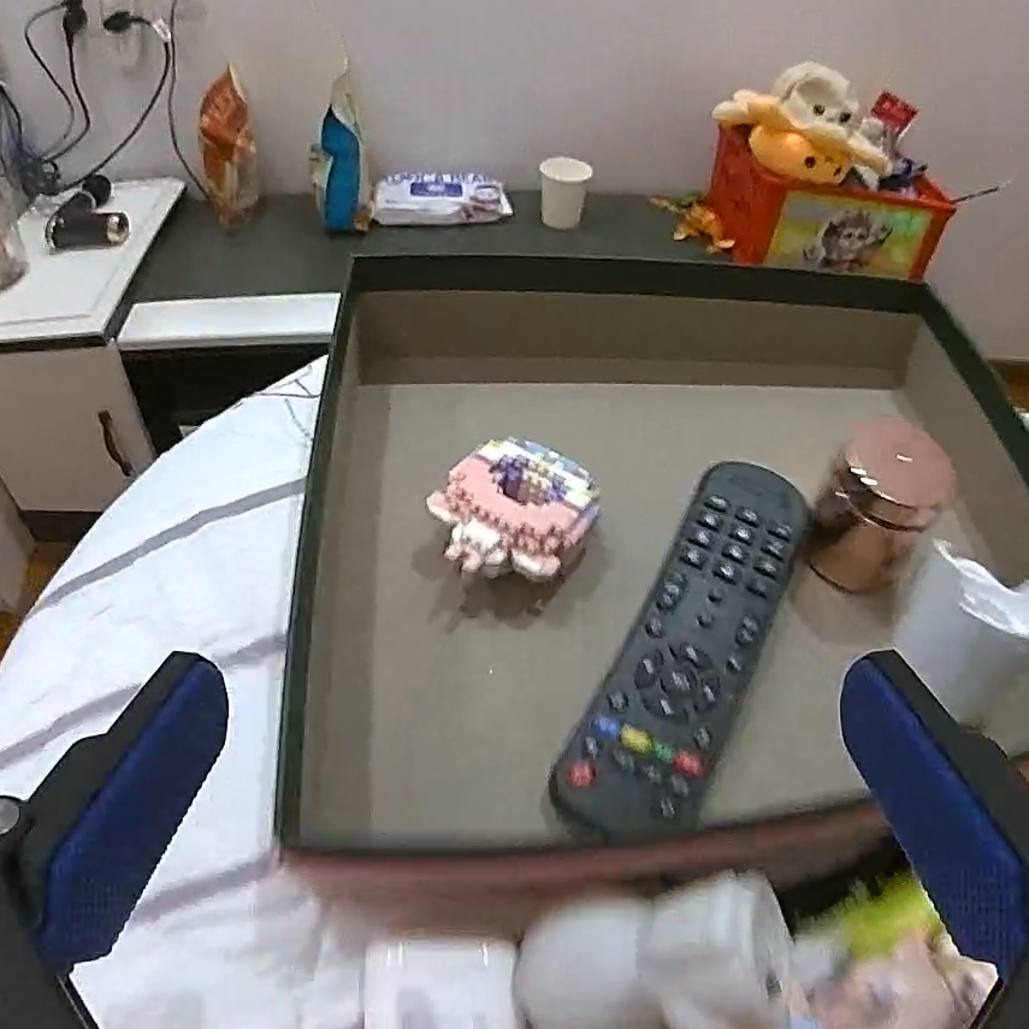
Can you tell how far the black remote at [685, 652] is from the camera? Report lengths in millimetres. 229 mm
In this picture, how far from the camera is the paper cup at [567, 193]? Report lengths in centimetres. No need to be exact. 101 cm
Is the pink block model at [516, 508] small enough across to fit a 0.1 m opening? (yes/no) yes
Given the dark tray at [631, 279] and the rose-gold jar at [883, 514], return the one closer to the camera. the rose-gold jar
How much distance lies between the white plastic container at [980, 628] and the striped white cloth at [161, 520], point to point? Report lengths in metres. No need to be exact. 0.30 m
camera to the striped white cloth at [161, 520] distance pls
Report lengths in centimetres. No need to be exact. 27 cm
